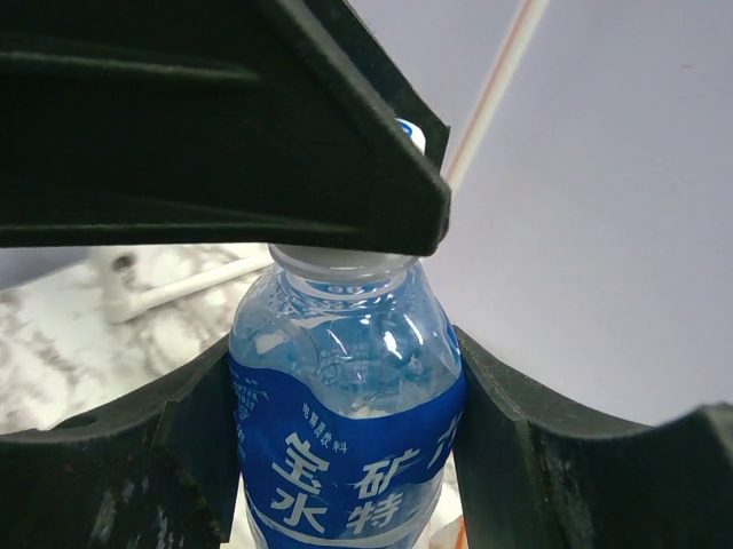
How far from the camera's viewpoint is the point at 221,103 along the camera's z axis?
0.062m

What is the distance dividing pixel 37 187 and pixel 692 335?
684 mm

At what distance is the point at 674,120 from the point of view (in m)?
0.482

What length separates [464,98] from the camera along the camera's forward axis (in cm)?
59.8

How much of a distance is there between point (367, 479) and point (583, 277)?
1.972 feet

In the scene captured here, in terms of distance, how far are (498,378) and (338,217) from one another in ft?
0.166

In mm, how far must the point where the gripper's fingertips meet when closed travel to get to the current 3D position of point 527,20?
450

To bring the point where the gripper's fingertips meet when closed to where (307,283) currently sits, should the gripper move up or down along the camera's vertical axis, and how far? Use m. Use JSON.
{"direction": "up", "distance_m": 0.018}

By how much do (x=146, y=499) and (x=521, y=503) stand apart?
6.2 cm

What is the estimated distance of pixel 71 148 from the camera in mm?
65

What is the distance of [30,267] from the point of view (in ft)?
2.115

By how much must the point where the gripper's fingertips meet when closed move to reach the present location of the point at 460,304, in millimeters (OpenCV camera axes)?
(161, 27, 620)

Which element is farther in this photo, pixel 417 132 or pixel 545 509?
pixel 417 132

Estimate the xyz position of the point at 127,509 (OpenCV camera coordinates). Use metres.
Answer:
(-0.038, 0.036, 0.069)

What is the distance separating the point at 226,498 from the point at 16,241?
3.11 inches

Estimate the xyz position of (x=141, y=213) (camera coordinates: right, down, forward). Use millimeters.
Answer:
(-35, -10, 68)

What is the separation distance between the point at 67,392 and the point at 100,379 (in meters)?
0.037

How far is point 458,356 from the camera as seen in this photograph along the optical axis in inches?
4.31

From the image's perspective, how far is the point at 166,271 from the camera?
0.705m

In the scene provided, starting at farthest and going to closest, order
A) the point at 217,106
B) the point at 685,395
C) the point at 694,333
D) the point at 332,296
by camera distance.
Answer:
the point at 685,395 > the point at 694,333 > the point at 332,296 > the point at 217,106

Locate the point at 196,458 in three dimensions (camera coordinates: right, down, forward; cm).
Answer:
(-3.7, 3.8, 9.5)

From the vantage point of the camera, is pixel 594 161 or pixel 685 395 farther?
pixel 685 395

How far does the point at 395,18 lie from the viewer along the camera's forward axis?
0.608m

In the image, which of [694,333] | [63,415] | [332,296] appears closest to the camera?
[332,296]

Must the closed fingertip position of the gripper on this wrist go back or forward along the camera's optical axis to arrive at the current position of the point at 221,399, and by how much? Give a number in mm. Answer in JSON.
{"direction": "back", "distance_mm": 39}

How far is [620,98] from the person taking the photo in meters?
0.501
